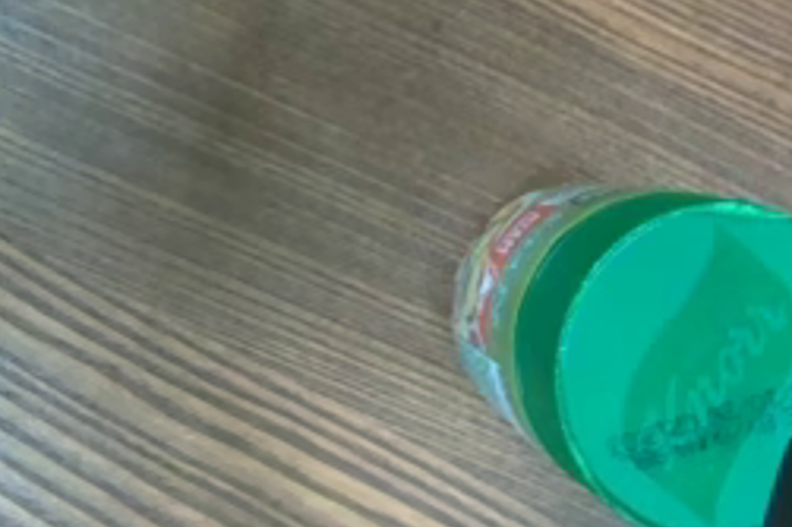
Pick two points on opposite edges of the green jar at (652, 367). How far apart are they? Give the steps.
Actual span ≈ 6.4 cm
Edges: (563, 468), (787, 216)
Apparent span = √((787 - 563)² + (468 - 216)²) = 337 px
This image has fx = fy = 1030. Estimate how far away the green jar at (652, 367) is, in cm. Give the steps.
Depth = focal length · actual span / apparent span = 1030 · 6.4 / 337 = 19.6 cm
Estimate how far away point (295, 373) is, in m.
0.273
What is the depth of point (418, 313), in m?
0.275
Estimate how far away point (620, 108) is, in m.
0.278
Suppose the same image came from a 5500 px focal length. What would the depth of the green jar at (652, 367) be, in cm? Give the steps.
Depth = focal length · actual span / apparent span = 5500 · 6.4 / 337 = 104.5 cm
